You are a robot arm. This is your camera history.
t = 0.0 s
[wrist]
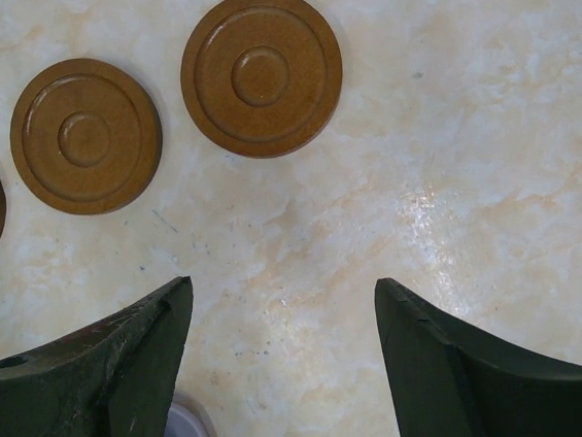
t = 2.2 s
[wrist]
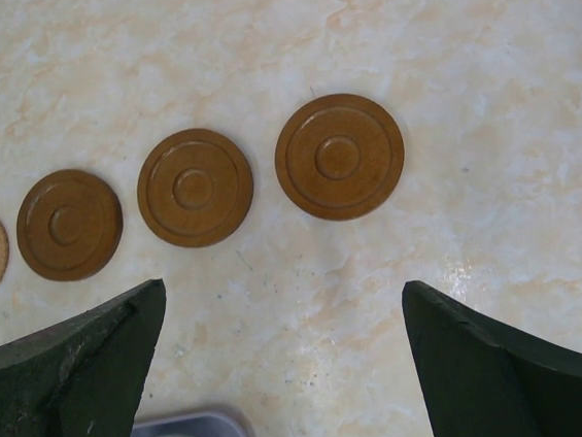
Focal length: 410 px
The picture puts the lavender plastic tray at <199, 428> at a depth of 33.5 cm.
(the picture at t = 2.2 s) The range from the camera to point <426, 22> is 35.4 cm.
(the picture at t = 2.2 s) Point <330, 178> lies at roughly 34.5 cm from the camera.
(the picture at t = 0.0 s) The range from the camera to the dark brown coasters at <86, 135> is 28.8 cm.
